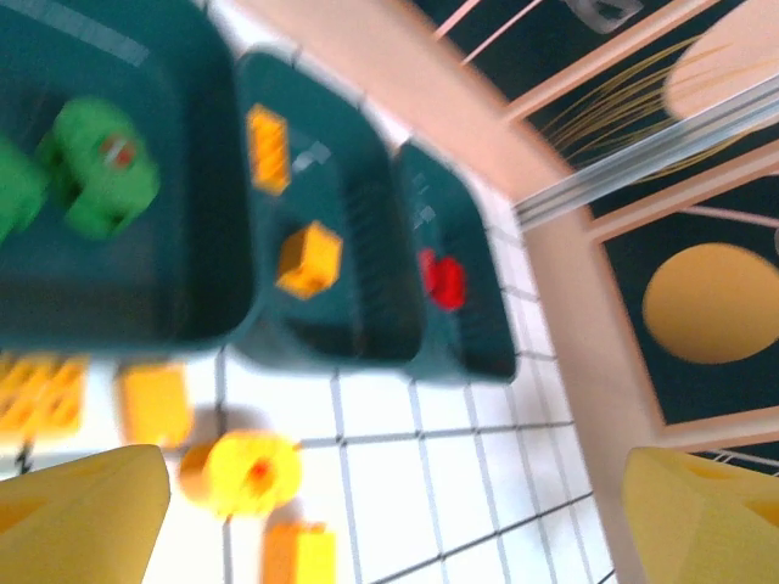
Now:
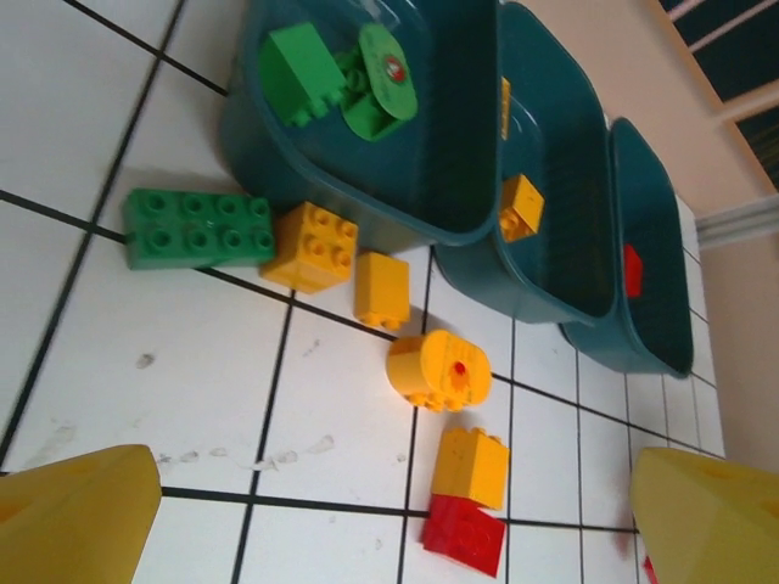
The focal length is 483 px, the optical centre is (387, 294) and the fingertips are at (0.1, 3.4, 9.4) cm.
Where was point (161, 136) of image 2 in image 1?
out of view
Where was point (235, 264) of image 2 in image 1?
out of view
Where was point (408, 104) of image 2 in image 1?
[142, 189]
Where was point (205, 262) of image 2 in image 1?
out of view
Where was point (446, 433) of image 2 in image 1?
[267, 535]
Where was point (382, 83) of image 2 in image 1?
[101, 173]
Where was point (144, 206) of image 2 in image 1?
out of view
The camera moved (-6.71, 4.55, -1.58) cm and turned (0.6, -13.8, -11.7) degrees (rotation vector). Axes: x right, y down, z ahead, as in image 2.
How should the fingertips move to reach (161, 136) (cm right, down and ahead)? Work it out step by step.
Match in image 1: out of view, so can't triangulate
Depth by eye ≈ 23.2 cm
Right of the camera ≈ -11.0 cm
Down from the camera ≈ -7.7 cm
From the fingertips = (right, down, depth) - fingertips = (-11.0, -7.7, 23.2) - (0.1, 3.4, 9.4) = (-11.1, -11.1, 13.8) cm
If I closed now, would that point be between the fingertips? no
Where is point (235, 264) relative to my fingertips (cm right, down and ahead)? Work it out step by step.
Match in image 1: out of view, so can't triangulate
Depth by eye ≈ 23.7 cm
Right of the camera = (x - centre x) * depth / focal length = (235 - 387) * 23.7 / 483 = -7.5 cm
Down from the camera = (y - centre y) * depth / focal length = (264 - 294) * 23.7 / 483 = -1.5 cm
From the fingertips = (right, down, depth) - fingertips = (-7.5, -1.5, 23.7) - (0.1, 3.4, 9.4) = (-7.6, -4.9, 14.3) cm
If I closed now, would that point be between the fingertips? no
